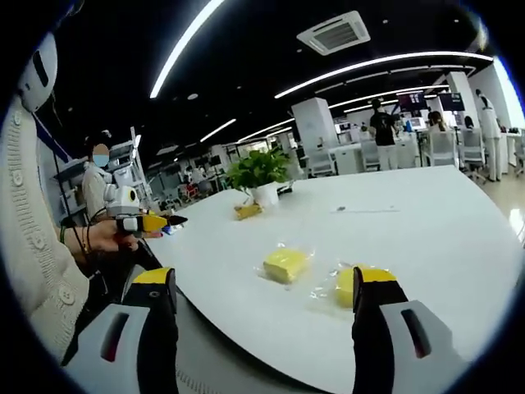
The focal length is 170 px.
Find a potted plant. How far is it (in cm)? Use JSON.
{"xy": [256, 172], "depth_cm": 86.7}
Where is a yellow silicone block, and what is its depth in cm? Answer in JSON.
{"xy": [283, 264], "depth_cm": 38.0}
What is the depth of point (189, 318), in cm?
30.5
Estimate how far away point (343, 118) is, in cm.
582.6
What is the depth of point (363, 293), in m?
0.07
